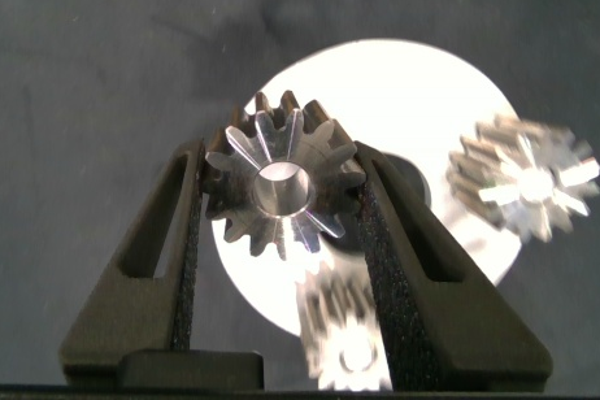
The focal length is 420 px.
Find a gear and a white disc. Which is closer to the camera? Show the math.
Gear: at (522, 173), depth: about 14.7 cm
White disc: at (407, 96), depth: about 17.0 cm
Depths: 14.7 < 17.0
Closer to the camera: gear
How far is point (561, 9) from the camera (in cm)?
16.8
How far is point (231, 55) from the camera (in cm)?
17.2
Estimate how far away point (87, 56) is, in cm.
17.2
